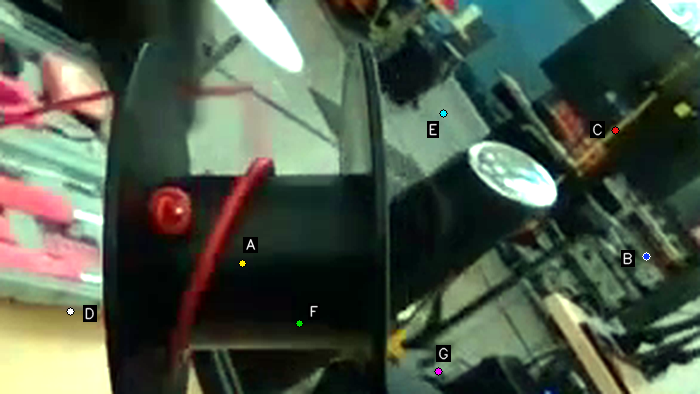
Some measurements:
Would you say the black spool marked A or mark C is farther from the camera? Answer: Mark C.
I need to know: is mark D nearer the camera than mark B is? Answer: Yes.
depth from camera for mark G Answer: About 2.87 m.
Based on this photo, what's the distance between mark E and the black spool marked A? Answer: About 5.03 m.
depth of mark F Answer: About 0.12 m.
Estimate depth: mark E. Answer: About 5.08 m.
